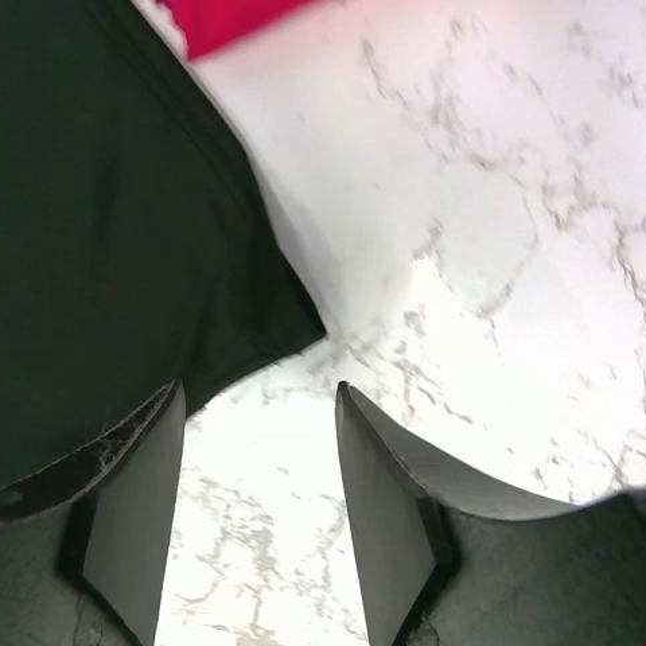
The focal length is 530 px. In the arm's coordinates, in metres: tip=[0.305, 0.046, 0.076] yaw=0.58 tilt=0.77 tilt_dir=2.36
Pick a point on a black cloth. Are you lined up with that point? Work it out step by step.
Black cloth: pixel (57, 245)
Where the gripper would land if lowered vertically: (291, 357)
Error right in the image ~ -0.100 m
Error up in the image ~ 0.045 m
Image right, in the arm's axes = (cos(yaw), sin(yaw)) = (cos(0.58), sin(0.58)) = (0.836, 0.548)
Image up, in the arm's axes = (-sin(yaw), cos(yaw)) = (-0.548, 0.836)
Move = error right * image right + error up * image up = -0.100 * (0.836, 0.548) + 0.045 * (-0.548, 0.836) = (-0.108, -0.017) m
Target = tip + move = (0.305, 0.046) + (-0.108, -0.017) = (0.197, 0.029) m
Length of the move = sqrt((-0.108)**2 + (-0.017)**2) = 0.109 m
Lined up (within 0.02 m)? 0.109 >= 0.02, so no
